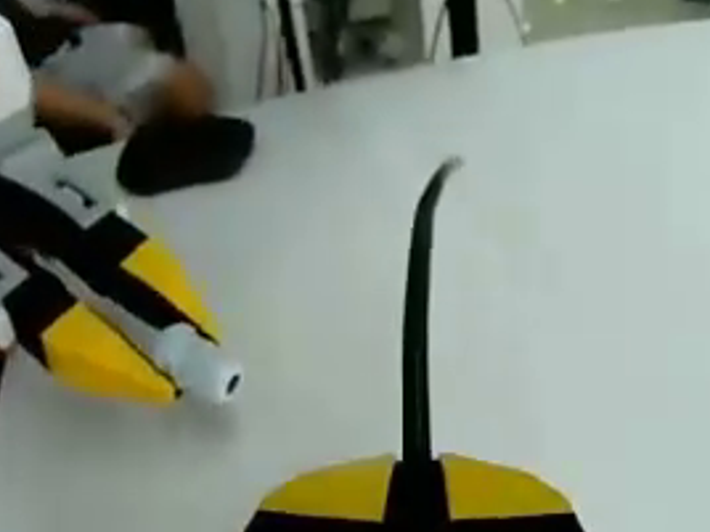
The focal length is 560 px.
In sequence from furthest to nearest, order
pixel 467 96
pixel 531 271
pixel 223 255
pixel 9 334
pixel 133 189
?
pixel 467 96 → pixel 133 189 → pixel 223 255 → pixel 531 271 → pixel 9 334

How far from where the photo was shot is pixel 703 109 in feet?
1.13

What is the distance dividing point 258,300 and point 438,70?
281 mm

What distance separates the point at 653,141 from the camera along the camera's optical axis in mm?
321

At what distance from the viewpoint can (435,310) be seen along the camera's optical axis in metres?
0.24

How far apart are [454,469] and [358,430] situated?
0.344 feet

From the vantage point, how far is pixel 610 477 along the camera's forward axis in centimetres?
16.9

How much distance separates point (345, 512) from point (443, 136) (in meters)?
0.30

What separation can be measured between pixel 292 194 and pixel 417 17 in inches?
65.75

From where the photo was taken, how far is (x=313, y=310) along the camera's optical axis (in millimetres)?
256

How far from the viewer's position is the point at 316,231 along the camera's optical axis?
0.30m

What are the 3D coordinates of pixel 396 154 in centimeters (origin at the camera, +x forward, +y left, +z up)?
(35.1, -2.6, 7.0)

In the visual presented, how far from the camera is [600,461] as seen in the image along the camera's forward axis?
17.5 centimetres

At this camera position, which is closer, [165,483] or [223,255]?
[165,483]

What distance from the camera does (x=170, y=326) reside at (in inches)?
7.80

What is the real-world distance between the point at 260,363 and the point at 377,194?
129 mm

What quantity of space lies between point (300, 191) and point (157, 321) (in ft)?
0.50

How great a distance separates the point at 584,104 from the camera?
1.209 feet

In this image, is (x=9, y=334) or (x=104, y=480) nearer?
(x=9, y=334)

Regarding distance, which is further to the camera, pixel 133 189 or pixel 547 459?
pixel 133 189

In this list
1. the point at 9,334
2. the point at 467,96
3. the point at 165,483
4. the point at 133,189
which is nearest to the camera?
the point at 9,334

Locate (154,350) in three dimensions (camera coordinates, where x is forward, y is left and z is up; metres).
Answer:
(0.185, 0.069, -0.031)

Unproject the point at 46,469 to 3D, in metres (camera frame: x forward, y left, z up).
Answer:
(0.201, 0.130, -0.090)
